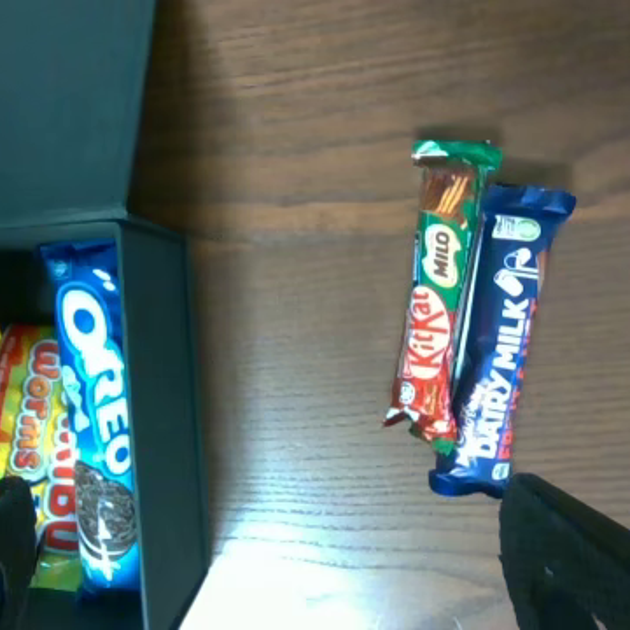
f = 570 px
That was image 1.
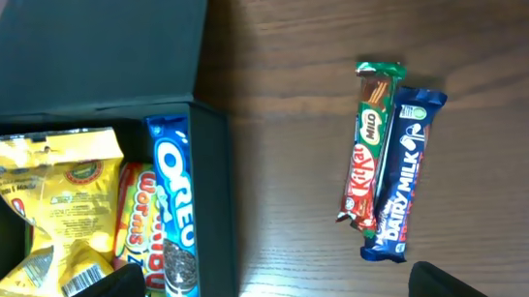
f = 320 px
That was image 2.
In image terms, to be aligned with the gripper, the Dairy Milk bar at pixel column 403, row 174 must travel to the left.
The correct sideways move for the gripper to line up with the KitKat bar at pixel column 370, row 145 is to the right.
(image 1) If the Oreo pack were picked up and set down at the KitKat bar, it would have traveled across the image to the right.
